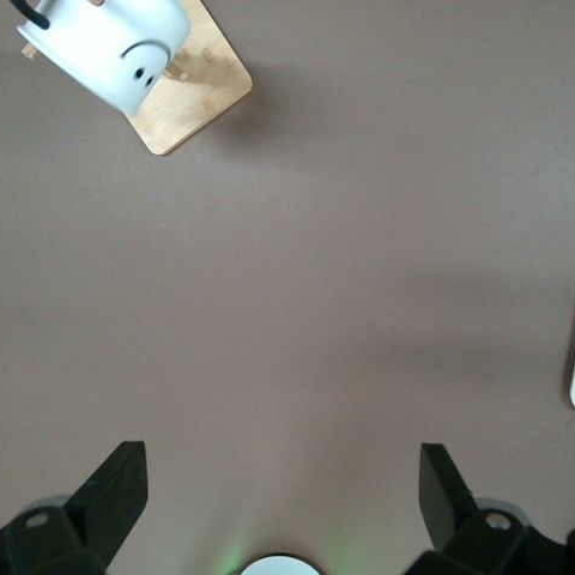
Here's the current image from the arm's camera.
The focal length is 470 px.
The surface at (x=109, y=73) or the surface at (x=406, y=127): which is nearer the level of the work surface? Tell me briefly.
It's the surface at (x=406, y=127).

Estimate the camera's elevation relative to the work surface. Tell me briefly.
The camera is at 620 mm.

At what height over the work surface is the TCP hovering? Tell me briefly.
The drop is 470 mm.

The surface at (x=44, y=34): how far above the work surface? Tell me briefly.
Its height is 295 mm.

